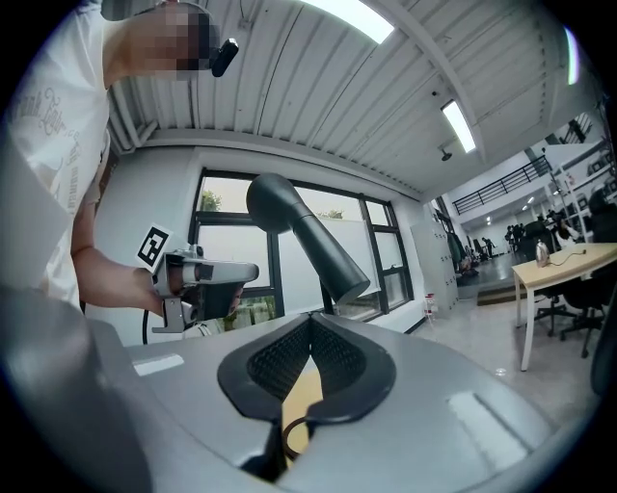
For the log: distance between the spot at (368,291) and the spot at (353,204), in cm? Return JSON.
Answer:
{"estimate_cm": 152.7}
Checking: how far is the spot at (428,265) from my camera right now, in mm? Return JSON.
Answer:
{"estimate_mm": 2225}
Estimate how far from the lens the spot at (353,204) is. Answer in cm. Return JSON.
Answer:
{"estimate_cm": 255.9}
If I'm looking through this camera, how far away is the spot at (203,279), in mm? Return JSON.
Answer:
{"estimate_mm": 166}
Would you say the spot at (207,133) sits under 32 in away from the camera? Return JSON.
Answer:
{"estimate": false}
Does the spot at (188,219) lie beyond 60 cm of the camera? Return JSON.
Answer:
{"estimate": true}
